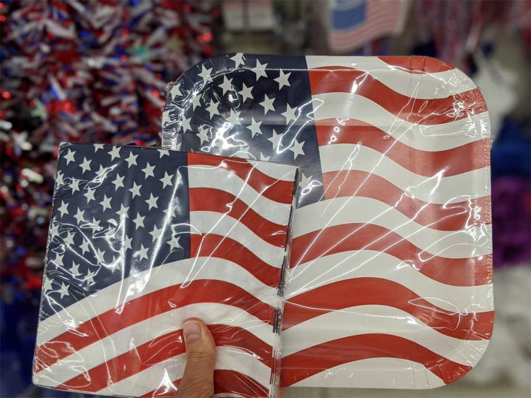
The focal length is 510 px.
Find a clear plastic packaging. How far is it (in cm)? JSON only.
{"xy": [363, 207], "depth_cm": 35.6}
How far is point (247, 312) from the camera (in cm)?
32.0
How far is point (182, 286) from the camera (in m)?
0.33
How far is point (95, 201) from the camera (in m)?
0.34
